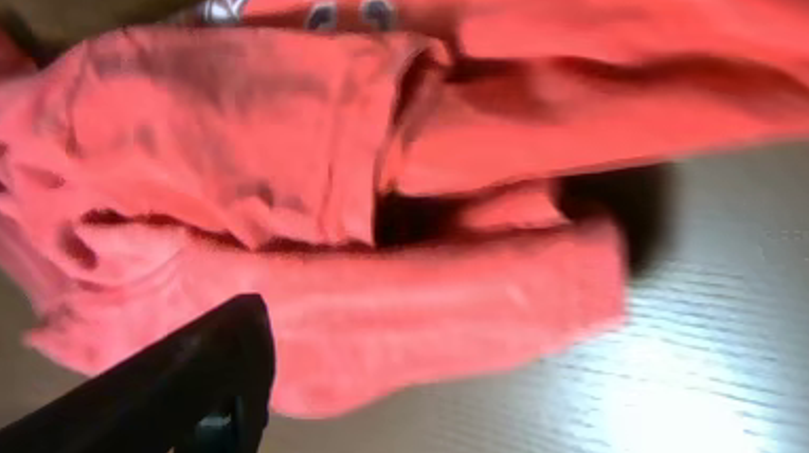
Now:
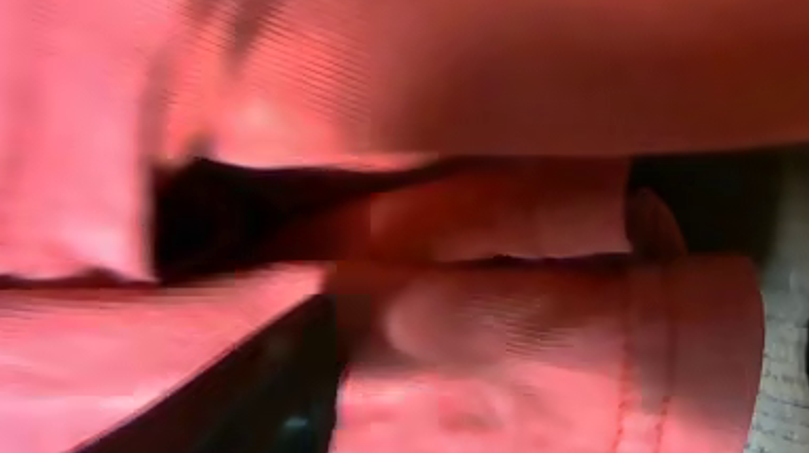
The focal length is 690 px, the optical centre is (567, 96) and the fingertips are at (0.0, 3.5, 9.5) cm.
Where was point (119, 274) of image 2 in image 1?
[363, 242]
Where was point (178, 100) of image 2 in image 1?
[385, 168]
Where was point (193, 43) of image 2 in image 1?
[390, 145]
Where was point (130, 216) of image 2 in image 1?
[368, 217]
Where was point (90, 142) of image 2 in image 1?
[354, 187]
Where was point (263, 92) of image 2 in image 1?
[415, 162]
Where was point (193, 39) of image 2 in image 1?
[390, 144]
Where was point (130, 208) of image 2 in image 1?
[368, 213]
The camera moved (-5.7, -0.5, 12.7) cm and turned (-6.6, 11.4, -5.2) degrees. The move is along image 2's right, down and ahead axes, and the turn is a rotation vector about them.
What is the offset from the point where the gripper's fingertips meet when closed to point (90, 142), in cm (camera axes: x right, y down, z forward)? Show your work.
Same point in image 1: (354, 187)
Lens distortion: small
With the camera's turn undone = (354, 187) rotated by (6.6, -11.4, 5.2) degrees = (189, 84)
Disparity in x = 189 - 90 = 99 px
Pixels from centre = 189 - 567 = -378 px
Depth = (focal length * move right - pixels from centre * move ahead) / disparity = (690 * (-5.7) - (-378) * 12.7) / 99 = (-3933 - (-4800.6)) / 99 = 867.6 / 99 = 8.8 cm
Right of the camera = (x - centre x) * depth / focal length = (90 - 567) * 8.8 / 690 = -6.1 cm
Down from the camera = (y - centre y) * depth / focal length = (142 - 96) * 8.8 / 690 = 0.6 cm
From the fingertips = (right, down, depth) - fingertips = (-6.1, 0.6, 8.8) - (0.0, 3.5, 9.5) = (-6.1, -2.9, -0.7) cm
Between the fingers? no
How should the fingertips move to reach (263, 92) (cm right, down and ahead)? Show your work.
Same point in image 1: (415, 162)
Lens distortion: small, but the shift is too small to rely on once the turn is undone
Depth ≈ 9.5 cm
Right of the camera = (x - centre x) * depth / focal length = (263 - 567) * 9.5 / 690 = -4.2 cm
Down from the camera = (y - centre y) * depth / focal length = (92 - 96) * 9.5 / 690 = -0.1 cm
From the fingertips = (right, down, depth) - fingertips = (-4.2, -0.1, 9.5) - (0.0, 3.5, 9.5) = (-4.2, -3.6, 0.0) cm
Between the fingers? no
